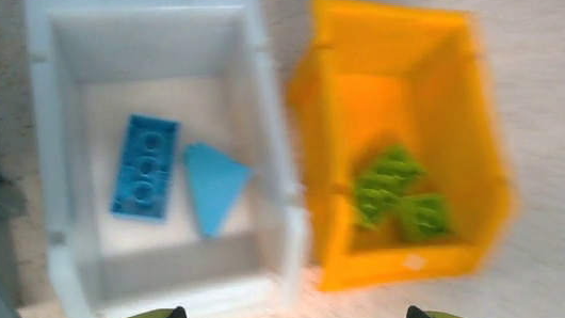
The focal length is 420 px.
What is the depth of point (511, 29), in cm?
40.9
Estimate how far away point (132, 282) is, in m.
0.256
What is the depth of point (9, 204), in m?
0.209
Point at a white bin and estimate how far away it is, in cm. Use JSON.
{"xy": [63, 245], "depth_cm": 18.1}
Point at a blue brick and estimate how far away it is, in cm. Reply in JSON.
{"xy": [145, 164], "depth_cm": 25.4}
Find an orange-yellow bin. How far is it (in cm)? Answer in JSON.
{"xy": [335, 138], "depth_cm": 23.4}
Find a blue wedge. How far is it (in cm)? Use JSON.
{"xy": [212, 188], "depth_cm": 25.0}
